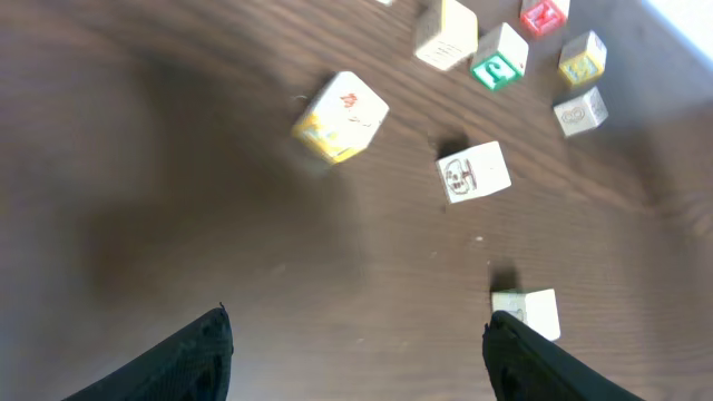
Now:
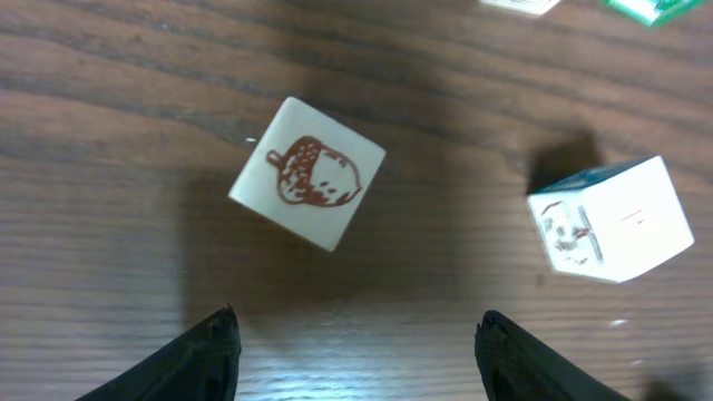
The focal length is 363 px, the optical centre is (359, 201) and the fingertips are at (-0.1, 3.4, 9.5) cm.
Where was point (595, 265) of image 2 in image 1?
[471, 192]
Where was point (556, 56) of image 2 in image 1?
[450, 93]
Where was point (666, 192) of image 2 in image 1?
[499, 156]
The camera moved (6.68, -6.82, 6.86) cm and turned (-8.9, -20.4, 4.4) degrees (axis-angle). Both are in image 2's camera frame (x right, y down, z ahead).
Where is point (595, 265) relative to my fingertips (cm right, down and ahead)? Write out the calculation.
In image 1: (471, 192)
Lens distortion: small
Without the rotation = (471, 192) rotated by (8.9, 20.4, -4.4) degrees = (639, 110)
Parallax in y = 110 - 265 = -155 px
Pixels from centre = 110 - 201 = -91 px
Depth = (focal length * move down - pixels from centre * move ahead) / parallax = (363 * (-6.82) - (-91) * 6.86) / (-155) = (-2475.66 - (-624.26)) / (-155) = -1851.4 / (-155) = 11.9 cm
Right of the camera = (x - centre x) * depth / focal length = (595 - 359) * 11.9 / 363 = 7.7 cm
Down from the camera = (y - centre y) * depth / focal length = (265 - 201) * 11.9 / 363 = 2.1 cm
Offset = (right, down, depth) - fingertips = (7.7, 2.1, 11.9) - (-0.1, 3.4, 9.5) = (7.8, -1.3, 2.4) cm
Would the fingertips close on that exact spot? no
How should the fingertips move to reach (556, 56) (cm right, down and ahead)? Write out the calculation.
In image 1: (450, 93)
Lens distortion: small
Without the rotation = (450, 93) rotated by (8.9, 20.4, -4.4) degrees = (607, -13)
Parallax in y = -13 - 56 = -69 px
Pixels from centre = -13 - 201 = -214 px
Depth = (focal length * move down - pixels from centre * move ahead) / parallax = (363 * (-6.82) - (-214) * 6.86) / (-69) = (-2475.66 - (-1468.04)) / (-69) = -1007.62 / (-69) = 14.6 cm
Right of the camera = (x - centre x) * depth / focal length = (556 - 359) * 14.6 / 363 = 7.9 cm
Down from the camera = (y - centre y) * depth / focal length = (56 - 201) * 14.6 / 363 = -5.8 cm
Offset = (right, down, depth) - fingertips = (7.9, -5.8, 14.6) - (-0.1, 3.4, 9.5) = (8.0, -9.2, 5.1) cm
Would the fingertips close on that exact spot? no
